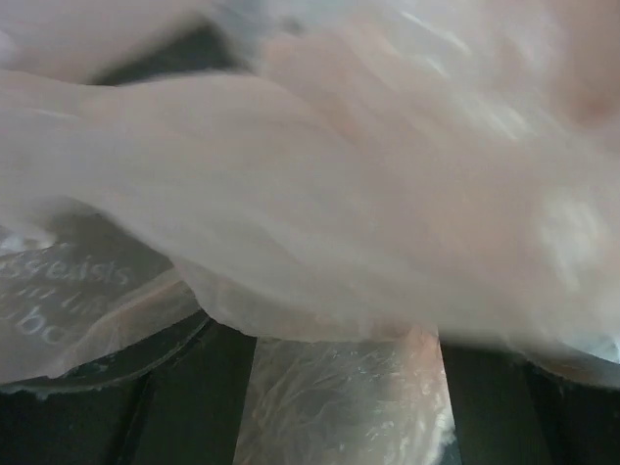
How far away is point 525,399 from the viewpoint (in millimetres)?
69

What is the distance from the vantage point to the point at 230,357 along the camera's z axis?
11.3 cm

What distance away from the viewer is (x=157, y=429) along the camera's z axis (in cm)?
7.2

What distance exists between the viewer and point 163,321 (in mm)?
130

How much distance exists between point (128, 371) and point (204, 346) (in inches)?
0.86

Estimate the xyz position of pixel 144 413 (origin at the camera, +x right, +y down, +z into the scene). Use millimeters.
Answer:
(-26, 28, 68)

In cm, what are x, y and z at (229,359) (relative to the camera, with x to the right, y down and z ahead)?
(-2.0, 3.3, 11.1)

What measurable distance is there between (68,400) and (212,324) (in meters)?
0.05

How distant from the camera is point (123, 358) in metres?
0.09

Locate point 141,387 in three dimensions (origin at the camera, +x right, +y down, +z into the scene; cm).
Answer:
(-2.6, 2.4, 6.8)

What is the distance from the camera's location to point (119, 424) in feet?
0.20

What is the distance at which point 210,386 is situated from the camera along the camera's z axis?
98mm

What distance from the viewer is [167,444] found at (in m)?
0.08

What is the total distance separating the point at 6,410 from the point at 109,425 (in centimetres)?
1.6

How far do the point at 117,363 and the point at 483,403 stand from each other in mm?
77

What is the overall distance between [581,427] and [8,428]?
0.220 feet

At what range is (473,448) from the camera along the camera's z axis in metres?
0.10
